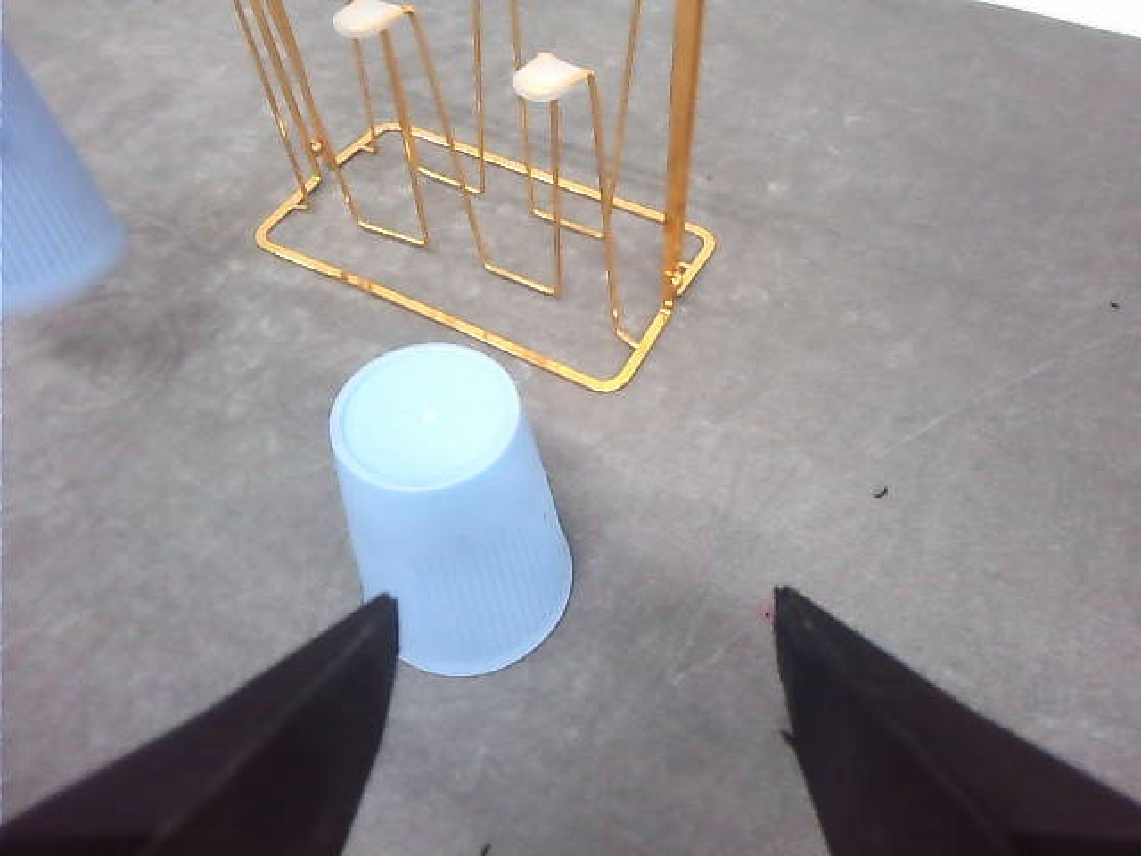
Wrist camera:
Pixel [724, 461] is 0.0 cm above the table.
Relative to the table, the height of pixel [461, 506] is 9.5 cm.
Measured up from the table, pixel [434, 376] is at 10.8 cm.
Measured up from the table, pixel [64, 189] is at 10.1 cm.
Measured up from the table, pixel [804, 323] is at 0.0 cm.
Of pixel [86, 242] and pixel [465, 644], pixel [465, 644] is lower.
